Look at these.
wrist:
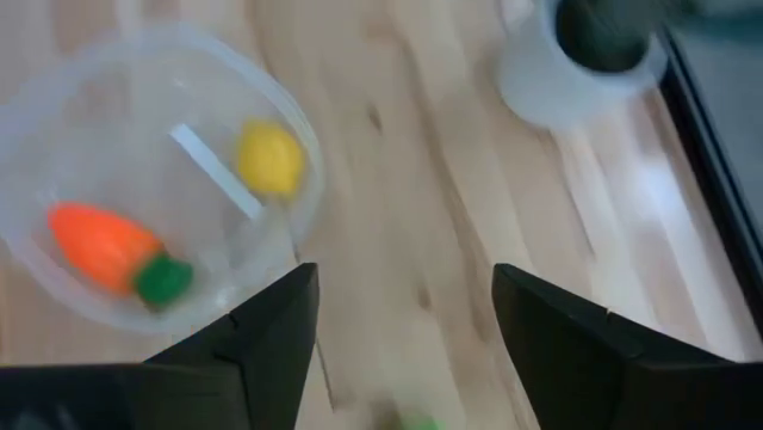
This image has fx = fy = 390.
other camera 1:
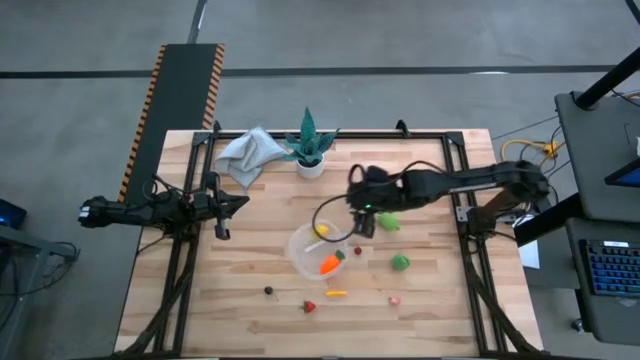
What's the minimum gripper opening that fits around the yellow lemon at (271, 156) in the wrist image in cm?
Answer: 4.7 centimetres.
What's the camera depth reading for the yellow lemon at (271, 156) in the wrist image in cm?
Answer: 24.4 centimetres.
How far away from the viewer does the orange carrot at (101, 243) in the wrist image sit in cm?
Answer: 21.9 centimetres.
